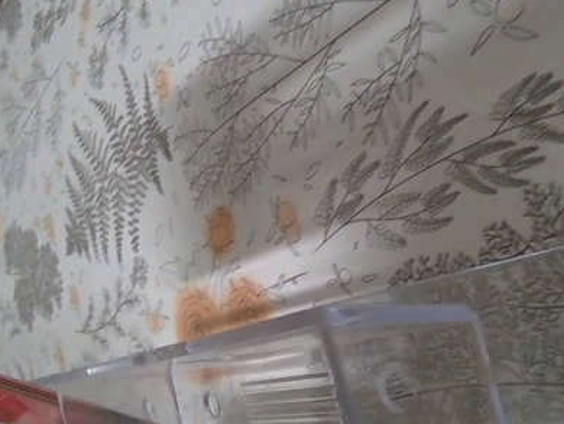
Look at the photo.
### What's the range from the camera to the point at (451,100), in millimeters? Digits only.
160

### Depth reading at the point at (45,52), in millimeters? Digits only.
393

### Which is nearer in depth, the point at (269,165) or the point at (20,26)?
point at (269,165)

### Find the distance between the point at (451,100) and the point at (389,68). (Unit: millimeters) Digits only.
26

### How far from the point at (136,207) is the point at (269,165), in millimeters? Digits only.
115

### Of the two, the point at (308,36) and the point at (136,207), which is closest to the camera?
point at (308,36)

